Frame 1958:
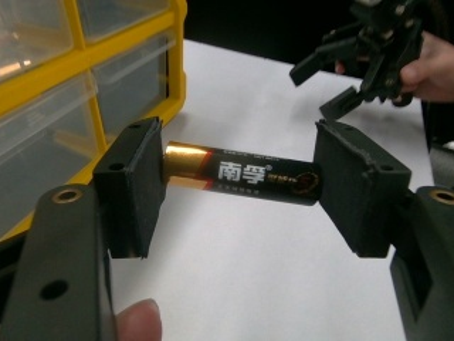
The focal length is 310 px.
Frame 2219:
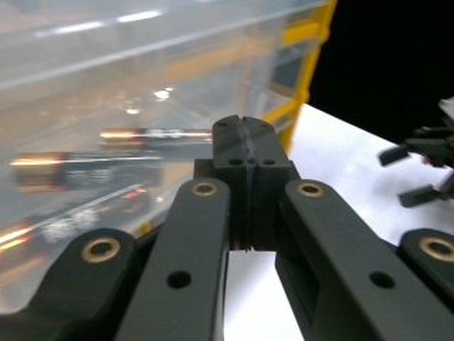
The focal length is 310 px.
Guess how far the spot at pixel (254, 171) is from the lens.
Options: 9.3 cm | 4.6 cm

9.3 cm

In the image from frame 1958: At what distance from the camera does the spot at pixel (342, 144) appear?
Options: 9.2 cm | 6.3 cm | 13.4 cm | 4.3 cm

9.2 cm

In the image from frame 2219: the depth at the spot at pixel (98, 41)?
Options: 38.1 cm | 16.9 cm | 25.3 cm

16.9 cm

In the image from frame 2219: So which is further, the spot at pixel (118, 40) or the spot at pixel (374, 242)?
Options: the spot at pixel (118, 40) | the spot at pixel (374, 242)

the spot at pixel (118, 40)

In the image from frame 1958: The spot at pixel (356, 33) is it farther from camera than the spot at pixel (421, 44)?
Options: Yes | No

Yes

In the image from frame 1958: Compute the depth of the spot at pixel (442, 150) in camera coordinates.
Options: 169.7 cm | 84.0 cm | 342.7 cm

169.7 cm

